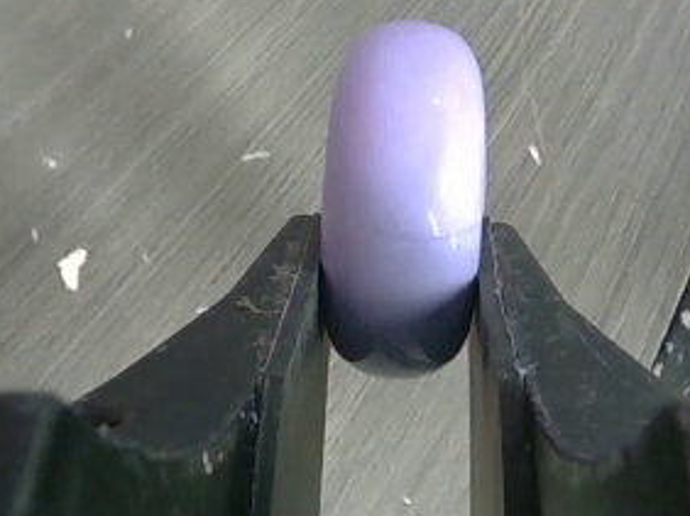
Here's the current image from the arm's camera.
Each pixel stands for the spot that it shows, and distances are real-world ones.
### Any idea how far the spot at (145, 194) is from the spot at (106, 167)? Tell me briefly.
Around 1.3 cm.

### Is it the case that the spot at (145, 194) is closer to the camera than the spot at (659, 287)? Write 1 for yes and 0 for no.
1

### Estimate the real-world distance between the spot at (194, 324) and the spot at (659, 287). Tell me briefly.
Roughly 32.4 cm in a straight line.

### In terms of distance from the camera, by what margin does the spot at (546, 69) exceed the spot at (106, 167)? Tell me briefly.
Approximately 11.8 cm.

